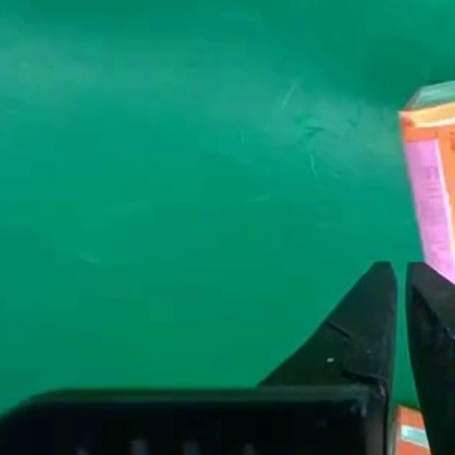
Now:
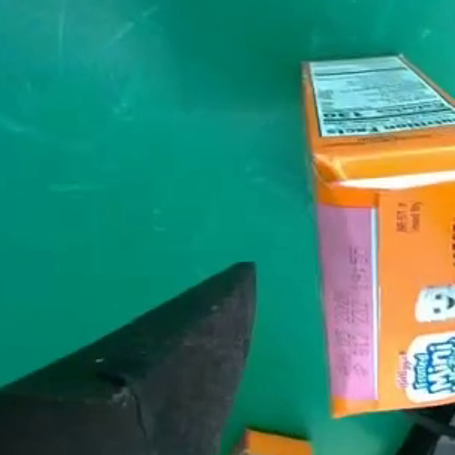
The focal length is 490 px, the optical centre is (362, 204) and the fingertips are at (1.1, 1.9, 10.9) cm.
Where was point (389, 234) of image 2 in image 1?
[448, 155]
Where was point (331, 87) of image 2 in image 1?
[430, 94]
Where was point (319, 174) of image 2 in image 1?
[402, 124]
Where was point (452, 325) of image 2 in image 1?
out of view
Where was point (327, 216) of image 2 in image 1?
[409, 149]
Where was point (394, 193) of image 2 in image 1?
[446, 126]
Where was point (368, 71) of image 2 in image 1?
out of view
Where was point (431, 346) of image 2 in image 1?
out of view
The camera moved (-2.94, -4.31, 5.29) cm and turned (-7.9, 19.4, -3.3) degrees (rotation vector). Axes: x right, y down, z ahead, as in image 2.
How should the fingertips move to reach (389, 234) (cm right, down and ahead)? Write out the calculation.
Same point in image 1: (448, 155)
Lens distortion: small
Corrected for the turn = (448, 155) rotated by (7.9, -19.4, 3.3) degrees = (285, 85)
Disparity in y = 85 − 234 = -149 px
Pixels from centre = 85 − 204 = -119 px
Depth = (focal length × move down − pixels from centre × move ahead) / disparity = (490 × (-4.31) − (-119) × 5.29) / (-149) = (-2111.9 − (-629.51)) / (-149) = -1482.39 / (-149) = 9.9 cm
Right of the camera = (x − centre x) × depth / focal length = (389 − 362) × 9.9 / 490 = 0.5 cm
Down from the camera = (y − centre y) × depth / focal length = (234 − 204) × 9.9 / 490 = 0.6 cm
From the fingertips = (right, down, depth) − fingertips = (0.5, 0.6, 9.9) − (1.1, 1.9, 10.9) = (-0.6, -1.3, -1.0) cm
Between the fingers? maybe
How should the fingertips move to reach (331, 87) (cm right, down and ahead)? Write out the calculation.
Same point in image 1: (430, 94)
Lens distortion: small
Corrected for the turn = (430, 94) rotated by (7.9, -19.4, 3.3) degrees = (270, 18)
Disparity in y = 18 − 87 = -69 px
Pixels from centre = 18 − 204 = -186 px
Depth = (focal length × move down − pixels from centre × move ahead) / disparity = (490 × (-4.31) − (-186) × 5.29) / (-69) = (-2111.9 − (-983.94)) / (-69) = -1127.96 / (-69) = 16.3 cm
Right of the camera = (x − centre x) × depth / focal length = (331 − 362) × 16.3 / 490 = -1.0 cm
Down from the camera = (y − centre y) × depth / focal length = (87 − 204) × 16.3 / 490 = -3.9 cm
From the fingertips = (right, down, depth) − fingertips = (-1.0, -3.9, 16.3) − (1.1, 1.9, 10.9) = (-2.1, -5.8, 5.4) cm
Between the fingers? no
